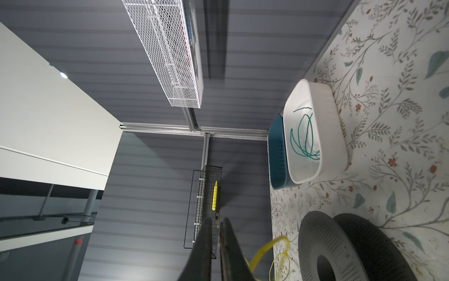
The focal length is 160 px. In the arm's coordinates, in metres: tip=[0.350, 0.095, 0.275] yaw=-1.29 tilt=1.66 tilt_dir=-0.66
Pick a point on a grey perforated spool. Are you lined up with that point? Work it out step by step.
Grey perforated spool: at (323, 240)
Going straight down, the gripper lands: right of the picture
Offset right in the picture ≈ -0.003 m
Offset up in the picture ≈ 0.234 m
Picture right, in the arm's axes = (cos(yaw), sin(yaw)) = (cos(-1.29), sin(-1.29)) = (0.277, -0.961)
Picture up, in the arm's axes = (-sin(yaw), cos(yaw)) = (0.961, 0.277)
Move = offset right × picture right + offset up × picture up = -0.003 × (0.277, -0.961) + 0.234 × (0.961, 0.277) = (0.224, 0.068) m
Goal = tip + move = (0.350, 0.095) + (0.224, 0.068) = (0.574, 0.163) m
Distance to move = √(0.224² + 0.068²) = 0.234 m
Lined up (within 0.02 m)? 0.234 ≥ 0.02, so no
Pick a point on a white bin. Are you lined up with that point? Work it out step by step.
White bin: at (311, 95)
Going straight down, the gripper lands: right of the picture
Offset right in the picture ≈ 0.272 m (as if seen from straight overhead; perspective puts the point's pixel left of the landing spot)
Offset up in the picture ≈ 0.173 m
Picture right, in the arm's axes = (cos(yaw), sin(yaw)) = (cos(-1.29), sin(-1.29)) = (0.277, -0.961)
Picture up, in the arm's axes = (-sin(yaw), cos(yaw)) = (0.961, 0.277)
Move = offset right × picture right + offset up × picture up = 0.272 × (0.277, -0.961) + 0.173 × (0.961, 0.277) = (0.242, -0.213) m
Goal = tip + move = (0.350, 0.095) + (0.242, -0.213) = (0.592, -0.118) m
Distance to move = √(0.242² + (-0.213)²) = 0.322 m
Lined up (within 0.02 m)? 0.322 ≥ 0.02, so no
